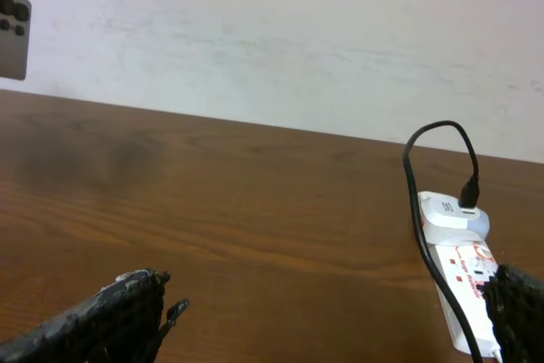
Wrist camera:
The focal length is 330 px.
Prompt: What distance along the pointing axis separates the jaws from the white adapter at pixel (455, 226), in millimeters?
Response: 212

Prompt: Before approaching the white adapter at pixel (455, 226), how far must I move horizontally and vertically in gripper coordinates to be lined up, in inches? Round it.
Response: right 5 / down 4

